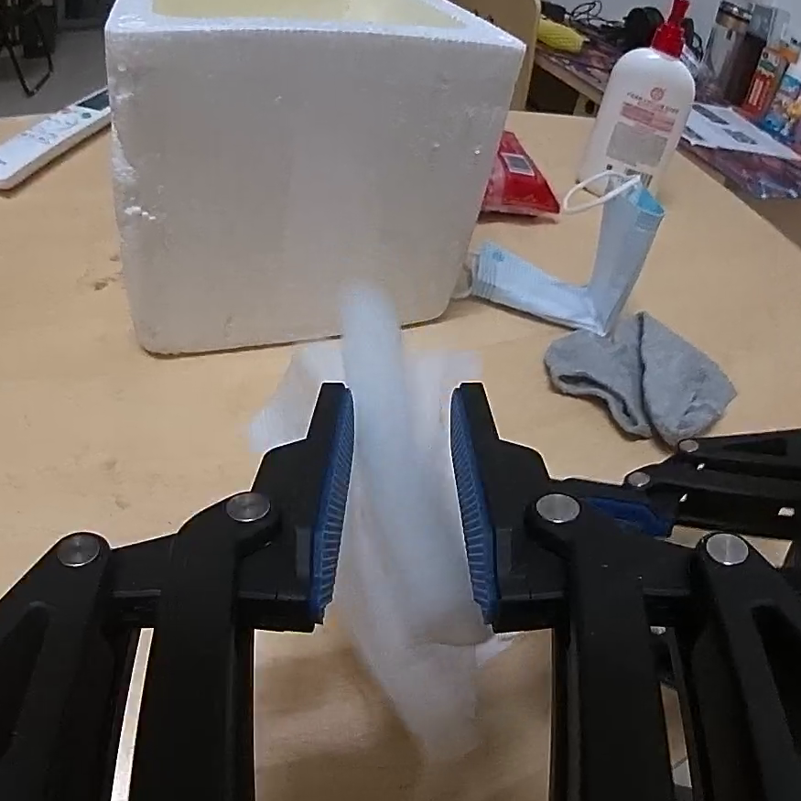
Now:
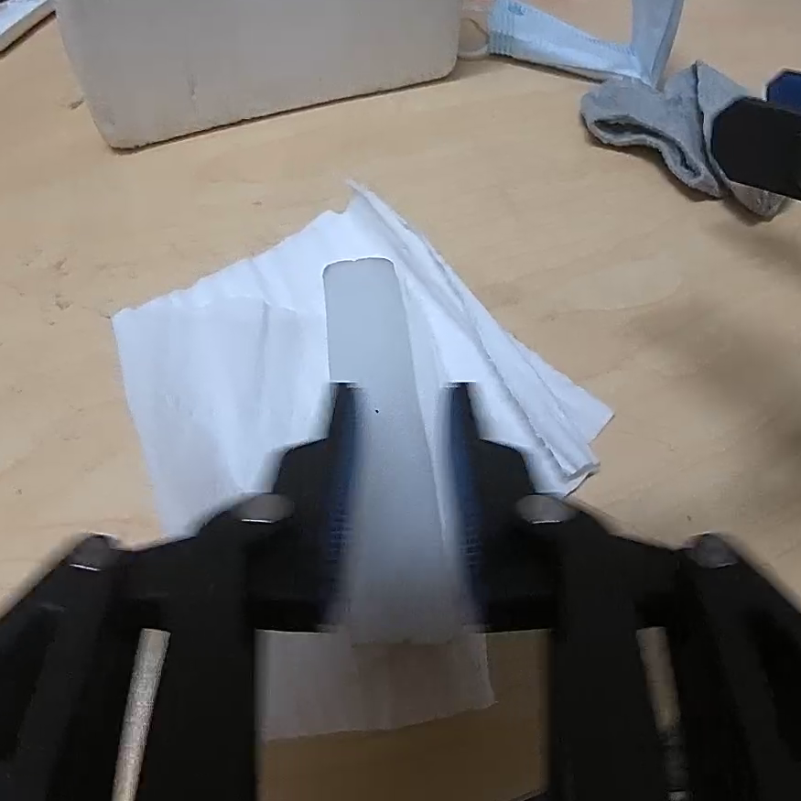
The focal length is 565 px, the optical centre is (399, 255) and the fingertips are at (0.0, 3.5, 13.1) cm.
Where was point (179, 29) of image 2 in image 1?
[230, 272]
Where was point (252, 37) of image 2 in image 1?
[288, 285]
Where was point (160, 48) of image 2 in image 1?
[210, 285]
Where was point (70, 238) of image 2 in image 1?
[117, 440]
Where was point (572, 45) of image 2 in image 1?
[542, 294]
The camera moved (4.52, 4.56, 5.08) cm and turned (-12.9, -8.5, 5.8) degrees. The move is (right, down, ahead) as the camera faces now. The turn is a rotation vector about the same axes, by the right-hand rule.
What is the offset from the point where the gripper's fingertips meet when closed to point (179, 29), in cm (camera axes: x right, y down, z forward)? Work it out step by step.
Match in image 1: (230, 272)
Lens distortion: too large to triangulate
Depth by eye ≈ 19.4 cm
Right of the camera ≈ -8.5 cm
Down from the camera ≈ -8.7 cm
Offset = (right, down, depth) - fingertips = (-8.5, -8.7, 19.4) - (0.0, 3.5, 13.1) = (-8.5, -12.2, 6.3) cm
Between the fingers? no
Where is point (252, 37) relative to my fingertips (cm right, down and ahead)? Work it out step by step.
Match in image 1: (288, 285)
Lens distortion: too large to triangulate
Depth by eye ≈ 20.9 cm
Right of the camera ≈ -5.9 cm
Down from the camera ≈ -8.7 cm
Offset = (right, down, depth) - fingertips = (-5.9, -8.7, 20.9) - (0.0, 3.5, 13.1) = (-5.9, -12.2, 7.8) cm
Between the fingers? no
